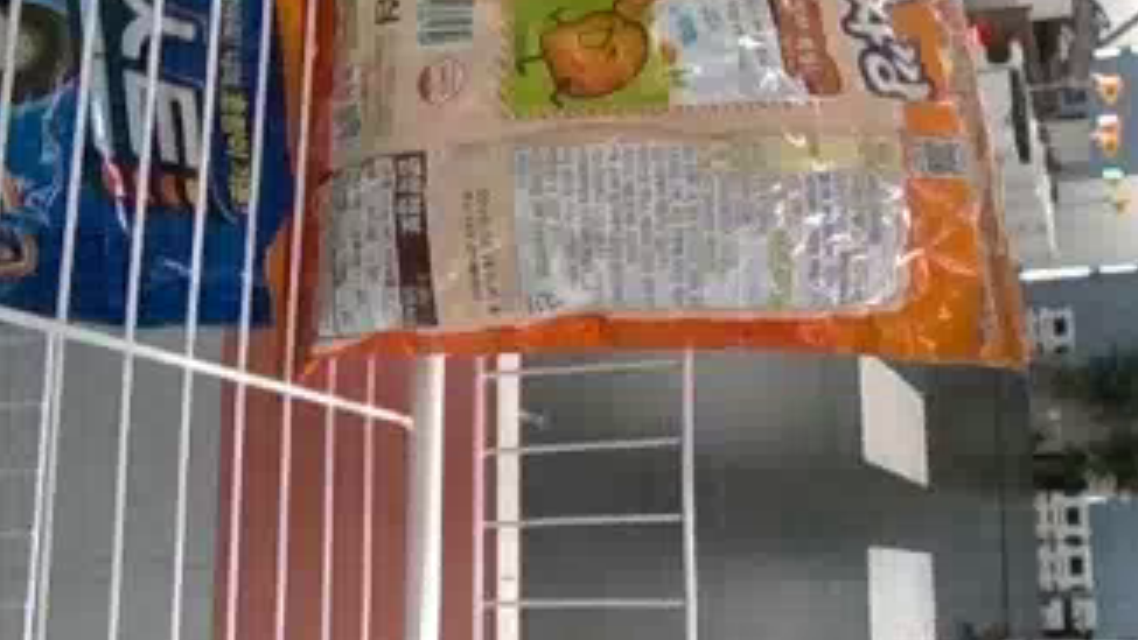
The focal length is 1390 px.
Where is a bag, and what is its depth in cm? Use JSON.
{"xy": [674, 127], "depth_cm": 40.8}
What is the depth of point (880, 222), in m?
0.415
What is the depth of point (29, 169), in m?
0.423
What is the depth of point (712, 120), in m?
0.410
